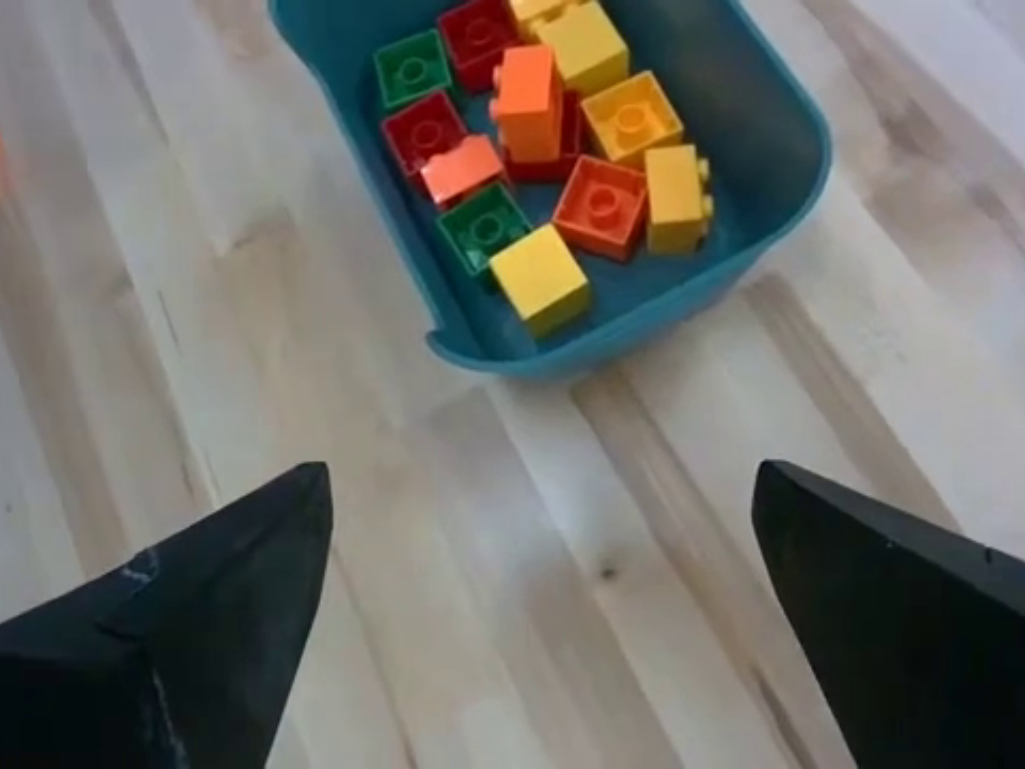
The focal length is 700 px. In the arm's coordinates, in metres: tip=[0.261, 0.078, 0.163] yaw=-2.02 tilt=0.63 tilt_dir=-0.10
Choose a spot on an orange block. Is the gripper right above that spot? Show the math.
Orange block: at (524, 107)
Where the gripper would land: (628, 524)
Gap right in the image ≈ -0.029 m
Gap up in the image ≈ 0.154 m
Image right, in the arm's axes = (cos(yaw), sin(yaw)) = (cos(-2.02), sin(-2.02)) = (-0.434, -0.901)
Image up, in the arm's axes = (-sin(yaw), cos(yaw)) = (0.901, -0.434)
Move = gap right × image right + gap up × image up = -0.029 × (-0.434, -0.901) + 0.154 × (0.901, -0.434) = (0.151, -0.041) m
New position = tip + move = (0.261, 0.078) + (0.151, -0.041) = (0.412, 0.037) m
Distance to move = √(0.151² + (-0.041)²) = 0.156 m
Lined up (within 0.02 m)? 0.156 ≥ 0.02, so no
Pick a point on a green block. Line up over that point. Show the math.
Green block: at (408, 63)
Where the gripper would land: (628, 524)
Gap right in the image ≈ -0.087 m
Gap up in the image ≈ 0.204 m
Image right, in the arm's axes = (cos(yaw), sin(yaw)) = (cos(-2.02), sin(-2.02)) = (-0.434, -0.901)
Image up, in the arm's axes = (-sin(yaw), cos(yaw)) = (0.901, -0.434)
Move = gap right × image right + gap up × image up = -0.087 × (-0.434, -0.901) + 0.204 × (0.901, -0.434) = (0.222, -0.010) m
New position = tip + move = (0.261, 0.078) + (0.222, -0.010) = (0.483, 0.068) m
Distance to move = √(0.222² + (-0.010)²) = 0.222 m
Lined up before the move (within 0.02 m)? 0.222 ≥ 0.02, so no
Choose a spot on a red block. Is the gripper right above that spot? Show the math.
Red block: at (605, 201)
Where the gripper would land: (628, 524)
Gap right in the image ≈ -0.003 m
Gap up in the image ≈ 0.132 m
Image right, in the arm's axes = (cos(yaw), sin(yaw)) = (cos(-2.02), sin(-2.02)) = (-0.434, -0.901)
Image up, in the arm's axes = (-sin(yaw), cos(yaw)) = (0.901, -0.434)
Move = gap right × image right + gap up × image up = -0.003 × (-0.434, -0.901) + 0.132 × (0.901, -0.434) = (0.120, -0.055) m
New position = tip + move = (0.261, 0.078) + (0.120, -0.055) = (0.381, 0.023) m
Distance to move = √(0.120² + (-0.055)²) = 0.132 m
Lined up (within 0.02 m)? 0.132 ≥ 0.02, so no
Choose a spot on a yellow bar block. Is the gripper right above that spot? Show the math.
Yellow bar block: at (537, 274)
Where the gripper would land: (628, 524)
Gap right in the image ≈ -0.029 m
Gap up in the image ≈ 0.096 m
Image right, in the arm's axes = (cos(yaw), sin(yaw)) = (cos(-2.02), sin(-2.02)) = (-0.434, -0.901)
Image up, in the arm's axes = (-sin(yaw), cos(yaw)) = (0.901, -0.434)
Move = gap right × image right + gap up × image up = -0.029 × (-0.434, -0.901) + 0.096 × (0.901, -0.434) = (0.099, -0.016) m
New position = tip + move = (0.261, 0.078) + (0.099, -0.016) = (0.360, 0.062) m
Distance to move = √(0.099² + (-0.016)²) = 0.100 m
Lined up (within 0.02 m)? 0.100 ≥ 0.02, so no
